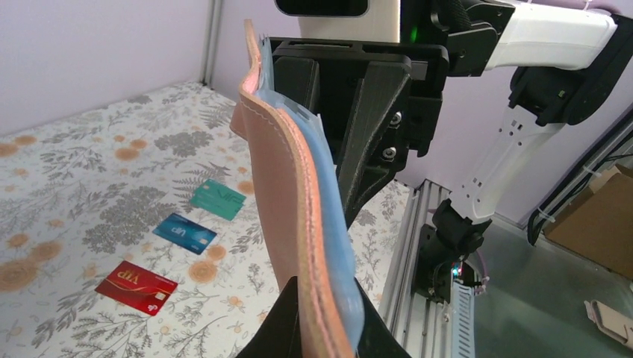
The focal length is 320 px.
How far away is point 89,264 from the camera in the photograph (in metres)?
0.430

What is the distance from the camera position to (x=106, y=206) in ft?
1.672

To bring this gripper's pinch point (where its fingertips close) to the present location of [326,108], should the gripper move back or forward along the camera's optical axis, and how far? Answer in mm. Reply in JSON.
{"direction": "forward", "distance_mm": 76}

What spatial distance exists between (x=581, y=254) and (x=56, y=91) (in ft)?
4.139

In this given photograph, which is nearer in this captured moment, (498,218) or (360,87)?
(360,87)

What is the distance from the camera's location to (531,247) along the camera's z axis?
31.60 inches

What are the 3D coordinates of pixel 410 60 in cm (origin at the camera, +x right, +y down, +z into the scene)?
(4.7, -5.9, 16.1)

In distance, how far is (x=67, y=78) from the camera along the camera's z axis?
614 mm

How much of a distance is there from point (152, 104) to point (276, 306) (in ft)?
2.727

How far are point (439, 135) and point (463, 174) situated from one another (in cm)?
13.0

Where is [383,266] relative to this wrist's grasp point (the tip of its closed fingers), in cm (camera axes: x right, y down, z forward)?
(12.0, 13.0, 50.4)

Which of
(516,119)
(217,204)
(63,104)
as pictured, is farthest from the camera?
(63,104)

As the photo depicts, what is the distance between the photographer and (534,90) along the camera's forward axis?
1.364 ft

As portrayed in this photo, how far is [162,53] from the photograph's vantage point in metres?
0.801

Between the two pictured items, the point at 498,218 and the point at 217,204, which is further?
the point at 498,218

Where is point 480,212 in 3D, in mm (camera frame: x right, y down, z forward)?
(265, 57, 525)

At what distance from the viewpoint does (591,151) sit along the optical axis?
0.722m

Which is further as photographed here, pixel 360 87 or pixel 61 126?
pixel 61 126

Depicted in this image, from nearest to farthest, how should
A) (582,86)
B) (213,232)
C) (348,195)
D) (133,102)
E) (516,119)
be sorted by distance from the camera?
1. (348,195)
2. (582,86)
3. (516,119)
4. (213,232)
5. (133,102)

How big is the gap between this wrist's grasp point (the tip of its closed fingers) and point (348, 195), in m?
0.040

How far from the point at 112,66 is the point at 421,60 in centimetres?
74.7

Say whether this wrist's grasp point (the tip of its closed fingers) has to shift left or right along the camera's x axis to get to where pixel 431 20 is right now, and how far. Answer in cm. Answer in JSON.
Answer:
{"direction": "right", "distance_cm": 7.7}

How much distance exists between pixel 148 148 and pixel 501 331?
0.748m

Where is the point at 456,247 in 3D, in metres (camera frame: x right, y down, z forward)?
(0.246, 0.123, 0.571)

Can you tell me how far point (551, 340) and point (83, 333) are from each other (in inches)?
28.87

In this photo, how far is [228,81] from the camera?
3.229 feet

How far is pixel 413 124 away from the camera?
184 mm
